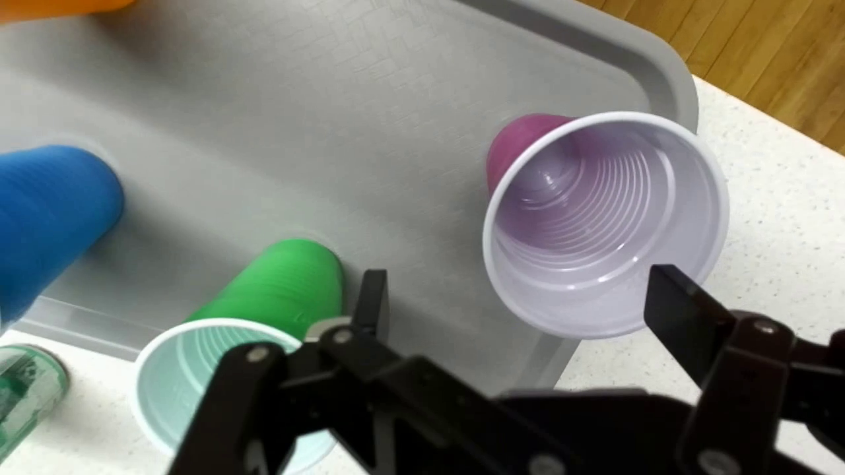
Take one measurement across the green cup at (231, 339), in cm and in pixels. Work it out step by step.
Real span ≈ 13.5 cm
Opposite edges: (136, 419), (333, 254)
Span in the image = √((333 − 136)² + (419 − 254)²) = 257 px
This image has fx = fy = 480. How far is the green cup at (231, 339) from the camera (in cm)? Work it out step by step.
Depth = focal length × real span ÷ span in the image = 480 × 13.5 ÷ 257 = 25.2 cm
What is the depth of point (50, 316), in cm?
32.4
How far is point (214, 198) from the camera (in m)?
0.30
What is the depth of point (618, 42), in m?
0.25
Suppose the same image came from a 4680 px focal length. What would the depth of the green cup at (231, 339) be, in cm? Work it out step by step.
Depth = focal length × real span ÷ span in the image = 4680 × 13.5 ÷ 257 = 245.8 cm
